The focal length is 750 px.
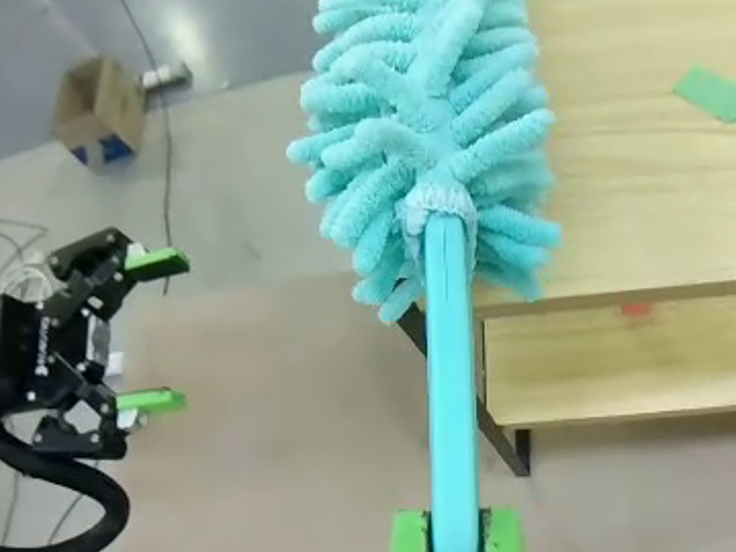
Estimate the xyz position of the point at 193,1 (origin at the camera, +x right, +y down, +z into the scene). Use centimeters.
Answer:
(-60.0, -94.9, 240.8)

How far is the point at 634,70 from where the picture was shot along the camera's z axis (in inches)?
11.55

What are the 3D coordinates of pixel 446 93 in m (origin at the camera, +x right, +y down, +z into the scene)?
(0.018, -0.042, 0.168)

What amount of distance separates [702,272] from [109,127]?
2068 millimetres

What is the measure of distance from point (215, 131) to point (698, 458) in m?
1.79

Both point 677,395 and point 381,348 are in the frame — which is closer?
point 677,395

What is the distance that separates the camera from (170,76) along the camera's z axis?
2233mm

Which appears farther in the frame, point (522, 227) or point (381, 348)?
point (381, 348)

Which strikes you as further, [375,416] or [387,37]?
[375,416]

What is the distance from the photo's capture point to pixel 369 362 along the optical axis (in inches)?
26.19

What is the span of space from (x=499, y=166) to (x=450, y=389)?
0.05 m

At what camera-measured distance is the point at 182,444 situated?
2.338ft

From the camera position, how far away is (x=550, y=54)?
1.026 feet

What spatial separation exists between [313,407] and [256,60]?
1667mm

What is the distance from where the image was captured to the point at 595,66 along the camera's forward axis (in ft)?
0.99

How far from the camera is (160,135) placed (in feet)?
7.10

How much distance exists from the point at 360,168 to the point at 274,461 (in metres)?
0.54

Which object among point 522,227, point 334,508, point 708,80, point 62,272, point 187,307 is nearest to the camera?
point 522,227

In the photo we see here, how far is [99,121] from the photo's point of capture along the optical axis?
2045mm

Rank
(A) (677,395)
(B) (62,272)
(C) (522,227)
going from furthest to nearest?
(B) (62,272) > (A) (677,395) > (C) (522,227)

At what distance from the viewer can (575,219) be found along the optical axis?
0.906 feet

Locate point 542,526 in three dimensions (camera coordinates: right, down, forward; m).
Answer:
(0.135, 0.193, 0.544)

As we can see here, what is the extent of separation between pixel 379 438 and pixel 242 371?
0.17 m
